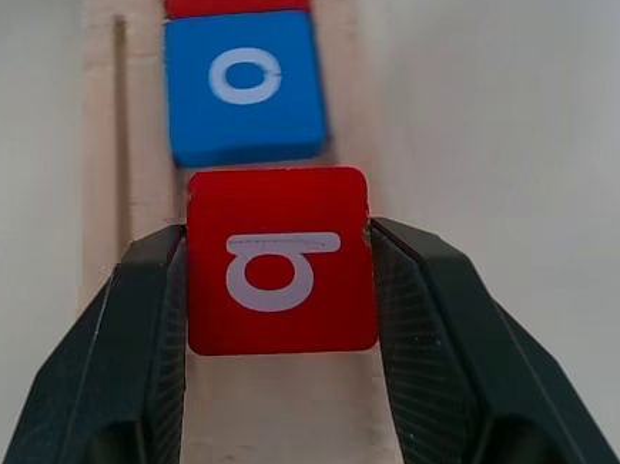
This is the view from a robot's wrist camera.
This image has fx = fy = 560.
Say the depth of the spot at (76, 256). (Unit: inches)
4.4 in
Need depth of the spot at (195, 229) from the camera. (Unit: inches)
3.8 in
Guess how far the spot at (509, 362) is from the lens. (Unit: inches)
2.6 in
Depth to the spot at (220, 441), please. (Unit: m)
0.098 m
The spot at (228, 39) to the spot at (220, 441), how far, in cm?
7.9 cm
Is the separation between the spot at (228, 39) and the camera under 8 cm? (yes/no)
No
